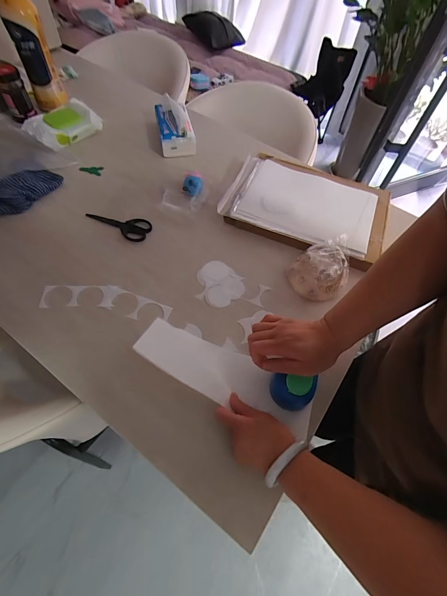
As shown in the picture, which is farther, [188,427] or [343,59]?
[343,59]

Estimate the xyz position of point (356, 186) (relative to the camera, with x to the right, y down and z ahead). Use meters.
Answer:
(0.323, -0.270, 0.729)

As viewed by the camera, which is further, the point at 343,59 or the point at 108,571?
the point at 343,59

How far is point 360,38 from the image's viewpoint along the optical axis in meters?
1.450

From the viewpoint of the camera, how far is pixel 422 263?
1.244 ft

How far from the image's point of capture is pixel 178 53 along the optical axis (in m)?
0.989

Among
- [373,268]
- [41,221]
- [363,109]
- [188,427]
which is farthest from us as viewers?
[363,109]

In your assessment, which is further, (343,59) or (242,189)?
(343,59)

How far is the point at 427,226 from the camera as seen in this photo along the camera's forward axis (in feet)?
1.204

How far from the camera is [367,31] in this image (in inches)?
56.20

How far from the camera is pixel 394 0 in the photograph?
1.233 metres

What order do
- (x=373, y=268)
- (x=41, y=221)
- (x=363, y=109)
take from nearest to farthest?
(x=373, y=268), (x=41, y=221), (x=363, y=109)

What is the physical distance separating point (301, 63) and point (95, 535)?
2684 mm

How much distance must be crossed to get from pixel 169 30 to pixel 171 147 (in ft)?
7.026

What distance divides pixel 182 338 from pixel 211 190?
377 mm

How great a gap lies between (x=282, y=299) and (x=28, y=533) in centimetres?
108.6

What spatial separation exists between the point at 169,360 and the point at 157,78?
103.7 centimetres

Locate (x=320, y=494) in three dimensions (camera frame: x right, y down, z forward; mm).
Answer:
(109, 221, 338)

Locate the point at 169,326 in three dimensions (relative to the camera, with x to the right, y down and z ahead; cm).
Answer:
(-9.4, 5.0, 52.5)

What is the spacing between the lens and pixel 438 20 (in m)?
1.037

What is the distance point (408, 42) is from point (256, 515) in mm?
1840

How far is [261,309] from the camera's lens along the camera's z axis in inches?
22.74

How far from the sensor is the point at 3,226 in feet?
2.118
